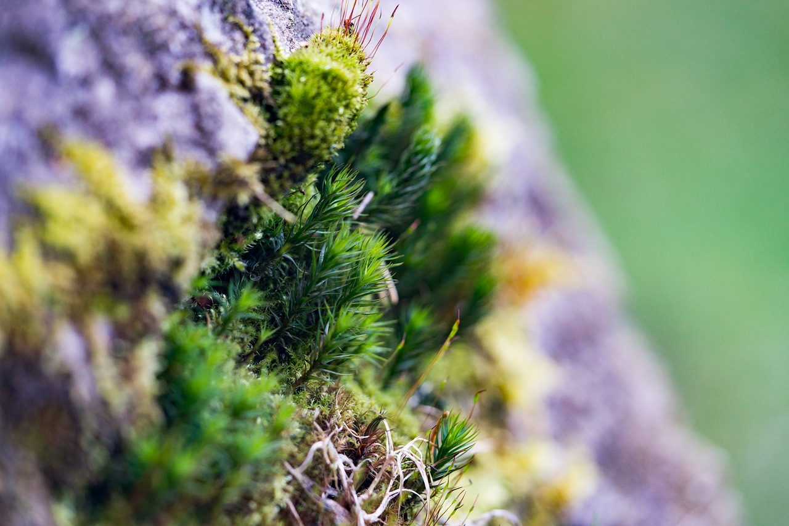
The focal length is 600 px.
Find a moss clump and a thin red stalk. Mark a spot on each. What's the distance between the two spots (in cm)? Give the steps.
Moss clump: pixel (298, 100), depth ≈ 7.4 cm
Thin red stalk: pixel (384, 33), depth ≈ 8.2 cm
Offset across the image ≈ 1.5 cm
Depth offset = 8.2 - 7.4 = 0.8 cm
Distance = √(offset across the image² + depth offset²) = √(1.5² + 0.8²) = 1.7 cm
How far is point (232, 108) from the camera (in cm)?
7.0
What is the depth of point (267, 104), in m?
0.074
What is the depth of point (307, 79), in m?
0.075
